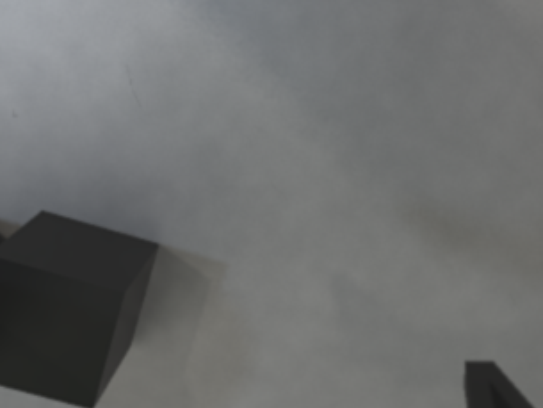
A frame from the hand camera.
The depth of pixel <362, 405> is 28.7 centimetres.
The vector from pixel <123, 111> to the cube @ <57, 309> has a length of 6.2 centimetres.
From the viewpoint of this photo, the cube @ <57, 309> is 24.5 centimetres away.
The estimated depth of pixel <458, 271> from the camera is 26.8 centimetres.
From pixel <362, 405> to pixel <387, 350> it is 2.2 centimetres.
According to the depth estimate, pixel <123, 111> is 26.5 centimetres from the camera.
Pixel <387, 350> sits 28.0 centimetres from the camera.
